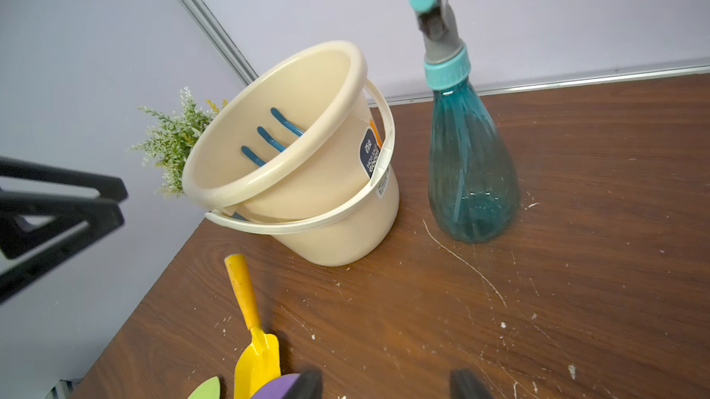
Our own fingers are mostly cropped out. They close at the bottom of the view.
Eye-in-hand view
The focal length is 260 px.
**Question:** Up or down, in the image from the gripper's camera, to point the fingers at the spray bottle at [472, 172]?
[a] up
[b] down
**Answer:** a

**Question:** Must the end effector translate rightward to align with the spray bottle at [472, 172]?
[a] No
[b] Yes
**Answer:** b

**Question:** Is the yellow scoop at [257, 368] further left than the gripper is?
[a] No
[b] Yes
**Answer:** b

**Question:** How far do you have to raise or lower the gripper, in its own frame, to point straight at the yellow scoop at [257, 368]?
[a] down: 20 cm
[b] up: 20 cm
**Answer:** a

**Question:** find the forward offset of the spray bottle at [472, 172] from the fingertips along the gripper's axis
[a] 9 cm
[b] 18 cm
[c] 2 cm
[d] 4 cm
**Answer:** b

